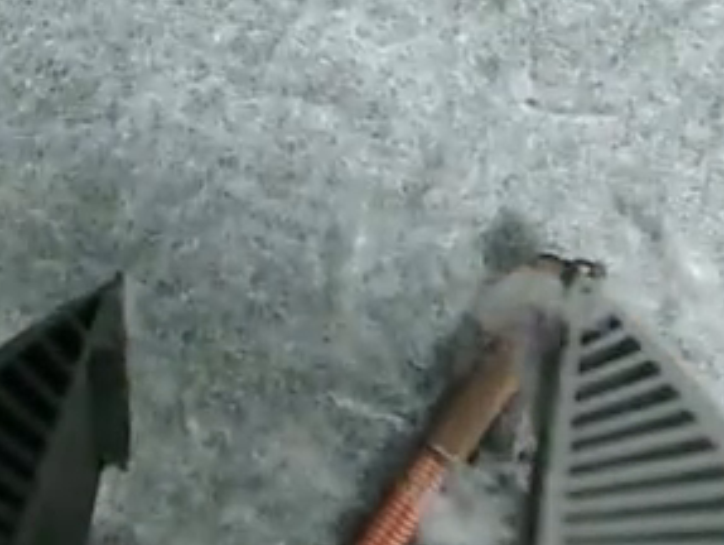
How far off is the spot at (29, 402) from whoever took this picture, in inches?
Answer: Estimated at 4 inches.
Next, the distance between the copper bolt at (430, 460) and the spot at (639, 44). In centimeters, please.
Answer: They're about 10 centimeters apart.
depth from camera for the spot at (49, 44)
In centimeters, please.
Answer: 20 centimeters.
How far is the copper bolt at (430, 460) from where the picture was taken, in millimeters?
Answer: 227 millimeters or so.
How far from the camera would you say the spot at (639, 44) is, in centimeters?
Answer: Its depth is about 26 centimeters.
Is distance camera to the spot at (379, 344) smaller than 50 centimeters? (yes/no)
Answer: Yes
